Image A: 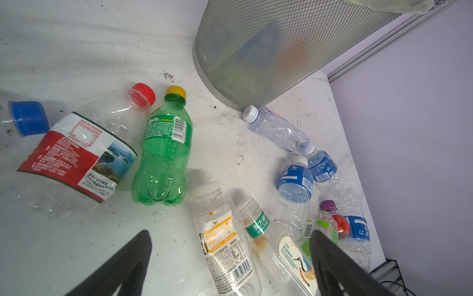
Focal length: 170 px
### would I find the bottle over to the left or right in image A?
Left.

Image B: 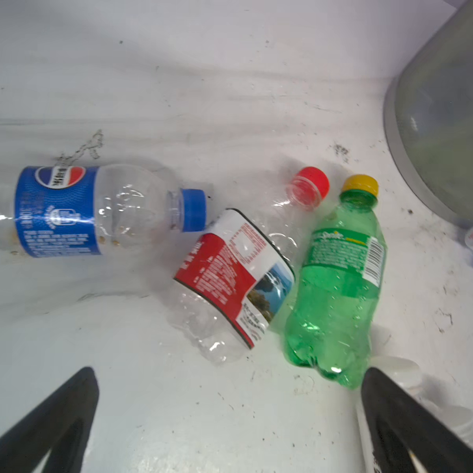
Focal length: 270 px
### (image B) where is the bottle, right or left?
Right.

